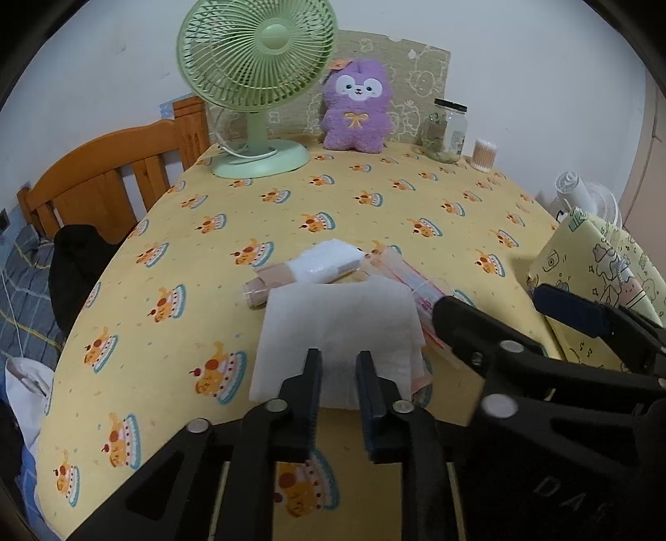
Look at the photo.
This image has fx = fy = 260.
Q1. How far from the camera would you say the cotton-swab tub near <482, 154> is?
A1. Approx. 44.9 centimeters

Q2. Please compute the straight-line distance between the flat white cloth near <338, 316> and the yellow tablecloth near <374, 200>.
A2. Approx. 21.8 centimeters

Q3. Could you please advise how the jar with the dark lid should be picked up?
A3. Gently, around its sides.

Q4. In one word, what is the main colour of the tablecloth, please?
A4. Yellow

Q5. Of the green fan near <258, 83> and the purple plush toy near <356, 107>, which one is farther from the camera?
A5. The purple plush toy

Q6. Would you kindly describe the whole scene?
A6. A table with a patterned cloth stands against a pale wall, with a wooden chair on the left. A fan, a plush toy and a clear jar are towards the back of the table. Nearer the black gripper, a white cloth or tissue lies beside some clear plastic packaging.

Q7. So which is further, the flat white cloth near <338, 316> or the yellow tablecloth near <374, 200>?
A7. The yellow tablecloth

